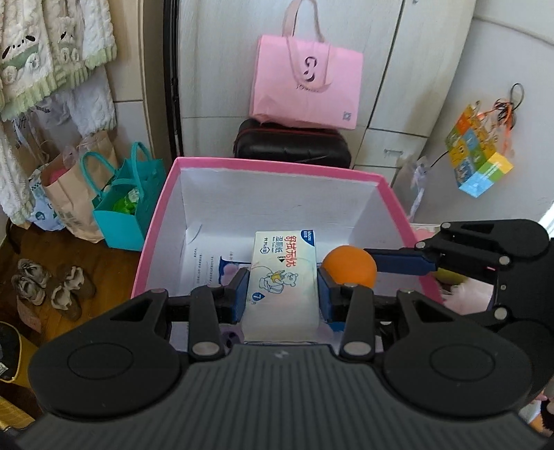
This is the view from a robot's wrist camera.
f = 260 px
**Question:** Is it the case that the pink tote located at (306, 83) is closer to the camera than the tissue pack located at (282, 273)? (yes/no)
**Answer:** no

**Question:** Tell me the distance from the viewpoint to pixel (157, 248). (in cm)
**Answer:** about 17.1 cm

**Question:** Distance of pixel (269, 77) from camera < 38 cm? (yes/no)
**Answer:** no

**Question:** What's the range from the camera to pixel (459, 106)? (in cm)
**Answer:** about 81.4 cm

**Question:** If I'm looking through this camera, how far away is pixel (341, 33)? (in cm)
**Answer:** about 67.2 cm

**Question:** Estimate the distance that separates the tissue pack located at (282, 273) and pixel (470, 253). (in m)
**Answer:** about 0.118 m

